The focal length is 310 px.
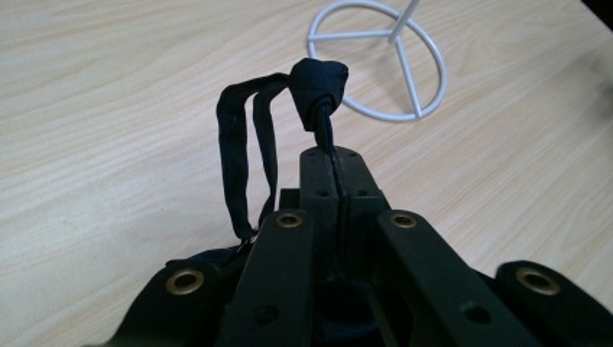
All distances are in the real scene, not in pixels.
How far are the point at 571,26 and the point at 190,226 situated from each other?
0.520 metres

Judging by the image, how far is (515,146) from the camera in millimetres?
296

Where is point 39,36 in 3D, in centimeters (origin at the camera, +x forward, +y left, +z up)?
(21.6, 18.5, 9.5)

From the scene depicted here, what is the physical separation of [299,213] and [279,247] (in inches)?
0.60

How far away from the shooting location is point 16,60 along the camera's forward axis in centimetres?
20.5

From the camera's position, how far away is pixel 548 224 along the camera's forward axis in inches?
10.64

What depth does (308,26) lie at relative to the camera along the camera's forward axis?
0.285m

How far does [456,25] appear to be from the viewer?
0.342m

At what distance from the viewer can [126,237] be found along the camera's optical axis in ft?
0.600

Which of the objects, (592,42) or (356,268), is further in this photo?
(592,42)

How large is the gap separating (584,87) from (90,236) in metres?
0.506

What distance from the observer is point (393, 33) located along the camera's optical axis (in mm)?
258

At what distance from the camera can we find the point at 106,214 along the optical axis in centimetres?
18.5

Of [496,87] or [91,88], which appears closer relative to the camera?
[91,88]

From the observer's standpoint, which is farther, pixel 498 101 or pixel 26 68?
pixel 498 101

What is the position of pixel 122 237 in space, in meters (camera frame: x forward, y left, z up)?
(0.182, 0.108, -0.037)
